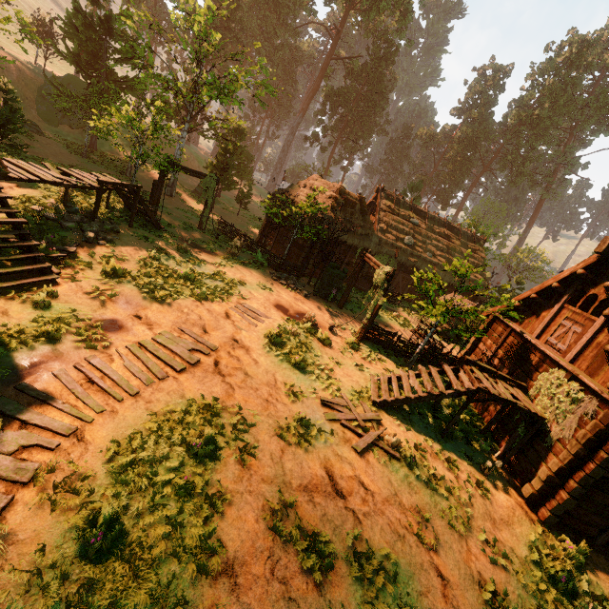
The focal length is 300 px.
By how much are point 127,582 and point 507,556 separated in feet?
27.5

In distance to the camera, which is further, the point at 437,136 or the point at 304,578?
the point at 437,136

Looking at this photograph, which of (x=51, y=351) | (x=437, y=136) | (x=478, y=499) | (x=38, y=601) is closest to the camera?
(x=38, y=601)

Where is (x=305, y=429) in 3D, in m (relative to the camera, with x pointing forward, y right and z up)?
(7.96, 0.04, -3.27)

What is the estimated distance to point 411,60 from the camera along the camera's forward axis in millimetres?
76188

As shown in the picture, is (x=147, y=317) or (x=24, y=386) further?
(x=147, y=317)

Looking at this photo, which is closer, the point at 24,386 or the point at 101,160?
the point at 24,386

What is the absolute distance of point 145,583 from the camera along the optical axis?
412 centimetres

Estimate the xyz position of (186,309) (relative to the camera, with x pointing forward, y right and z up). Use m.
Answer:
(10.27, -3.96, -0.18)

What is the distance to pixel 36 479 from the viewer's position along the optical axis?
15.1 feet

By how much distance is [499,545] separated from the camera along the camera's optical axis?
24.9 ft

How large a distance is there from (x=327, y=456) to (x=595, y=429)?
6.93 meters

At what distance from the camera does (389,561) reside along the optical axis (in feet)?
19.8

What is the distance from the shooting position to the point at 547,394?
388 inches

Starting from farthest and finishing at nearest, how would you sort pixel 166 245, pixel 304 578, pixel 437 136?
pixel 437 136, pixel 166 245, pixel 304 578

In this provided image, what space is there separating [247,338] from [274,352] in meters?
1.05

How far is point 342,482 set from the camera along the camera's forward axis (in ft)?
22.9

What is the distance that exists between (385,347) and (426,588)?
979 cm

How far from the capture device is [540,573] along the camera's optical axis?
7406 mm

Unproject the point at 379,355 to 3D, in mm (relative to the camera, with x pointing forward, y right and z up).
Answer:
(14016, 3438, -2343)

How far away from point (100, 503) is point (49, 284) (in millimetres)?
7045

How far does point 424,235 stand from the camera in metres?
27.3

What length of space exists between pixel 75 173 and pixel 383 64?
54017 mm
